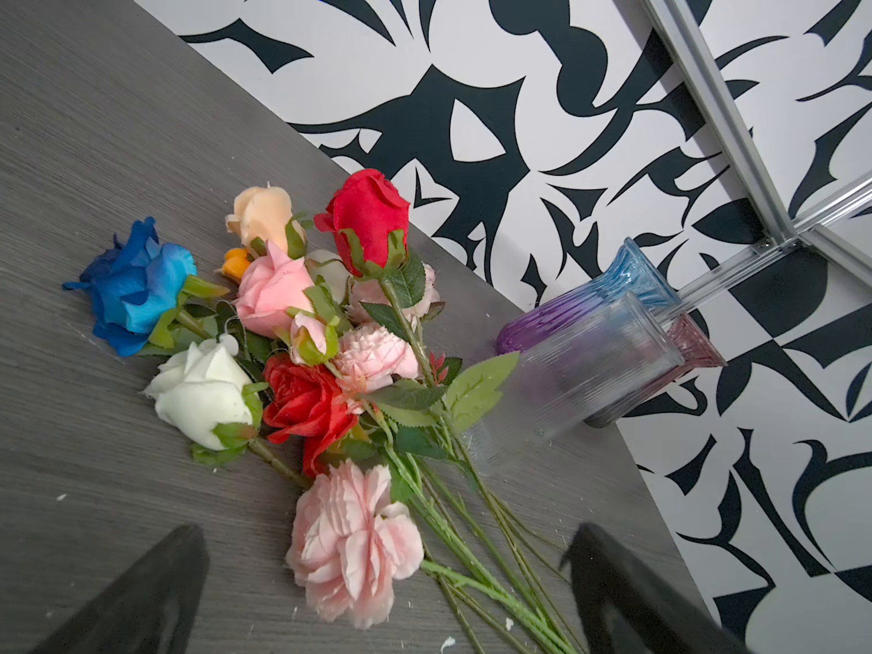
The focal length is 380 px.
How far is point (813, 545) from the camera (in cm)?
57.8
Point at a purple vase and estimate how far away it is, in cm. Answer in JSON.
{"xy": [634, 275], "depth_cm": 48.1}
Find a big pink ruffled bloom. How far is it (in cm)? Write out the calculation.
Location: (374, 356)
Opposite edges: (336, 368), (409, 344)
Size in the image = sqrt((409 - 336)^2 + (368 - 344)^2) = 77 px
Real size: about 4.9 cm
Depth = focal length * real size / size in the image = 380 * 4.9 / 77 = 24.2 cm
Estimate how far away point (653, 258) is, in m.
0.787
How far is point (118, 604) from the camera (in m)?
0.068
